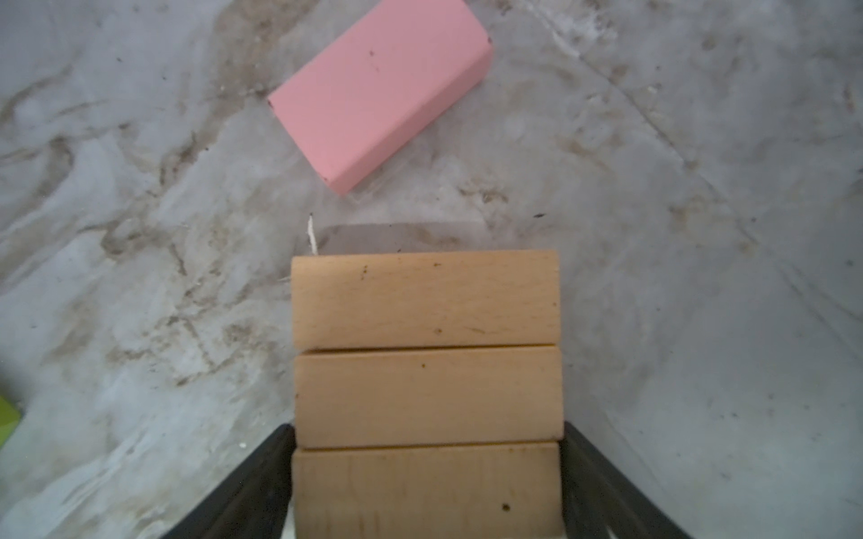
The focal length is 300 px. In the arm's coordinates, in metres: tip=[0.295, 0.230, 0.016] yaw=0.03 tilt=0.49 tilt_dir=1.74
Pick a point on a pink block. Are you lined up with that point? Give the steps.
Pink block: pixel (411, 57)
Going straight down, the gripper lands at: (421, 439)
Offset right in the picture ≈ -0.001 m
Offset up in the picture ≈ 0.105 m
Picture right, in the arm's axes = (cos(yaw), sin(yaw)) = (cos(0.03), sin(0.03)) = (1.000, 0.030)
Picture up, in the arm's axes = (-sin(yaw), cos(yaw)) = (-0.030, 1.000)
Move = offset right · picture right + offset up · picture up = -0.001 · (1.000, 0.030) + 0.105 · (-0.030, 1.000) = (-0.004, 0.105) m
Target = tip + move = (0.295, 0.230) + (-0.004, 0.105) = (0.291, 0.335) m
Length of the move = √((-0.004)² + 0.105²) = 0.105 m
Lined up (within 0.02 m)? 0.105 ≥ 0.02, so no
